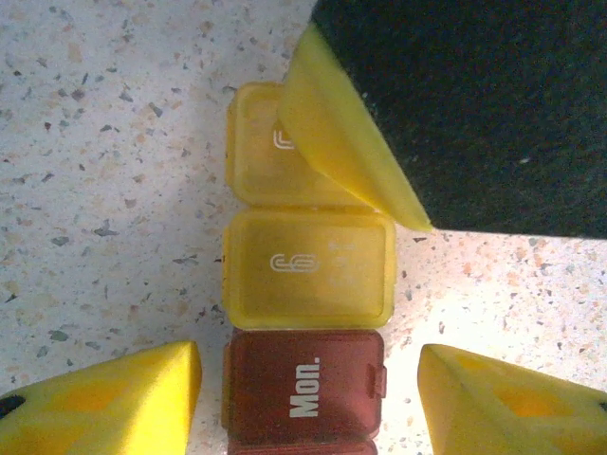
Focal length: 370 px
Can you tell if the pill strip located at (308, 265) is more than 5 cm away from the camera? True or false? True
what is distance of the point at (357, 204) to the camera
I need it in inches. 3.6 in
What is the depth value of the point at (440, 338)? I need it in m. 0.119 m
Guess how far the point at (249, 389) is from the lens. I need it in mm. 90 mm
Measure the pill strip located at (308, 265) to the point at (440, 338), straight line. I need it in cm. 5.9 cm
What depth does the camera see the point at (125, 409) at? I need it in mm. 61 mm
